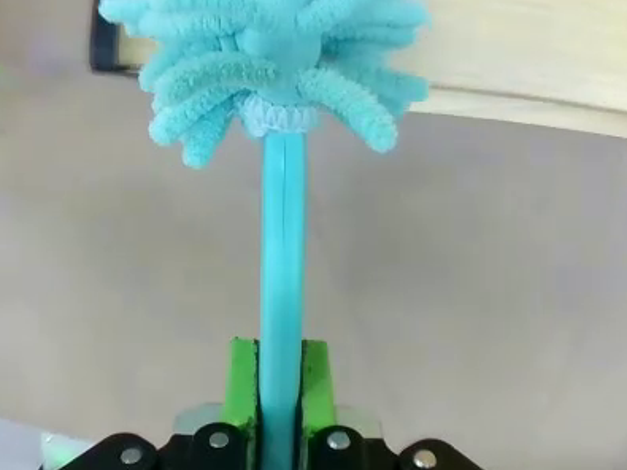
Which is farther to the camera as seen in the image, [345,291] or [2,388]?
[2,388]

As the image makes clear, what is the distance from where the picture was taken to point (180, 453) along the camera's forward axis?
105 millimetres

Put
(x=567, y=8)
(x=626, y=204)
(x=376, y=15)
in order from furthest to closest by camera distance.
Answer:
(x=626, y=204), (x=567, y=8), (x=376, y=15)

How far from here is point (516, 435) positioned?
1.898 ft

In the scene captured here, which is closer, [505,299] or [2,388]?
[505,299]

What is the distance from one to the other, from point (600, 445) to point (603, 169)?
0.311 m

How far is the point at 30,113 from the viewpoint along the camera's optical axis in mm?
551

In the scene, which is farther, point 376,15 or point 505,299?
point 505,299

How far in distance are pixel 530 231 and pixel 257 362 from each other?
471mm

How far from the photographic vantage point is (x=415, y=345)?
0.568 meters

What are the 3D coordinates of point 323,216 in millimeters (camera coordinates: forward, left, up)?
(550, -9, 17)

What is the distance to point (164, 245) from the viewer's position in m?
0.567

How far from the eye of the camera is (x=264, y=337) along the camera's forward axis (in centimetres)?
12.2

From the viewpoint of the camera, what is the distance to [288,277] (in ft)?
0.395

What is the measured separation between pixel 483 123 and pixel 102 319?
0.443 meters

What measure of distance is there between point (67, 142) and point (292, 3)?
0.518 m

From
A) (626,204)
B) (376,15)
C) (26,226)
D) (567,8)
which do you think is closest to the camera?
(376,15)

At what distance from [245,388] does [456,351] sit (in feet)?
1.575

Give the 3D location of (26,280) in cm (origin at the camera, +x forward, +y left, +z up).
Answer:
(58.6, 32.0, -5.4)

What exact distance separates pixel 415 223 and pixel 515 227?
10.1cm

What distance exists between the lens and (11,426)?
5.329 ft

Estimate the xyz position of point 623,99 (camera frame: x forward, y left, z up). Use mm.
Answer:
(188, -116, 48)

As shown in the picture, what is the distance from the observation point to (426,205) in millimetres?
542
